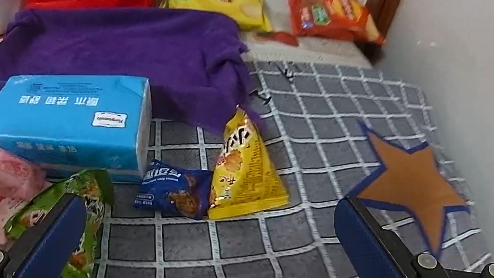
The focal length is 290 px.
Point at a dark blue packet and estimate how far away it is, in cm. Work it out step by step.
Location: (174, 189)
Endpoints: (141, 183), (209, 197)
Size in the image = sqrt((209 - 141)^2 + (197 - 183)^2) = 69 px
Real size: about 5.7 cm
Depth = focal length * real size / size in the image = 290 * 5.7 / 69 = 24.0 cm
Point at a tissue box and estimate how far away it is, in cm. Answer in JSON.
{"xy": [67, 122], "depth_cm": 21.4}
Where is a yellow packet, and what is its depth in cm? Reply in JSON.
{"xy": [242, 170], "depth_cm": 22.3}
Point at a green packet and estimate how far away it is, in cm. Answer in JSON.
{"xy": [94, 189], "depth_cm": 18.4}
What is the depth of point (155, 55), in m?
0.39
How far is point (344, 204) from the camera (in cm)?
9.3
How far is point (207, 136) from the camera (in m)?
0.30
